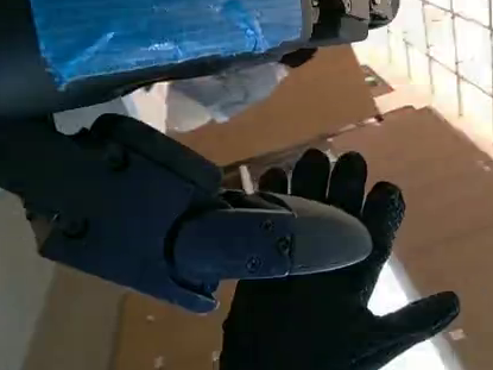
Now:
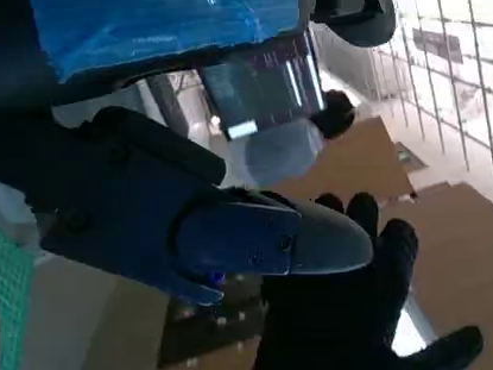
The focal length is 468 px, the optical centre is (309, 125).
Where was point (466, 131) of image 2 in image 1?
[433, 56]
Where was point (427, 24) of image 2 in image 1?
out of view
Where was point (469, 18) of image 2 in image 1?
out of view
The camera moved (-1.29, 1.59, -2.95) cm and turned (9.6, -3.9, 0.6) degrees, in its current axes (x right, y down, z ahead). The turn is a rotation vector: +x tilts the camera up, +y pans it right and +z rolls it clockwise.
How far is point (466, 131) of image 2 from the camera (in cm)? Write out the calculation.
In image 1: (433, 56)
Lens distortion: small
With the camera's turn undone = (433, 56) rotated by (-9.6, 3.9, -0.6) degrees = (466, 133)
Shift in y = 133 - 131 = 2 px, too small to triangulate
Depth ~ 443.9 cm
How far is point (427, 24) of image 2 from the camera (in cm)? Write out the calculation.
In image 1: out of view, so can't triangulate
Depth ~ 460.1 cm
